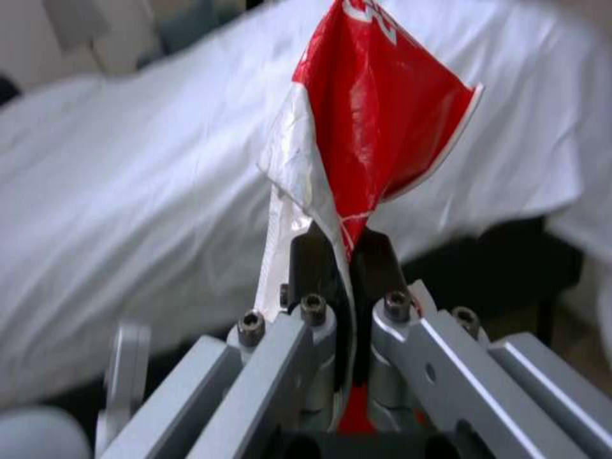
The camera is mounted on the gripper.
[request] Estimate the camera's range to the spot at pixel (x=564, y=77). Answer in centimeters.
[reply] Its depth is about 37.9 centimeters.
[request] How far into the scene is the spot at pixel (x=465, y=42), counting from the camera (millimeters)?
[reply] It's 412 millimeters away.
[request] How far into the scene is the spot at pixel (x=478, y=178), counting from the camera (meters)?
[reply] Its depth is about 0.405 meters.
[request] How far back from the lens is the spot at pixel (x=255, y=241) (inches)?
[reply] About 17.2 inches from the camera.
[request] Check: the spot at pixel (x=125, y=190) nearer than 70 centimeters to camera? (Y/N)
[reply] Y
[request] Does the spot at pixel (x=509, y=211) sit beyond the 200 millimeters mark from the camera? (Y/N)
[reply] Y
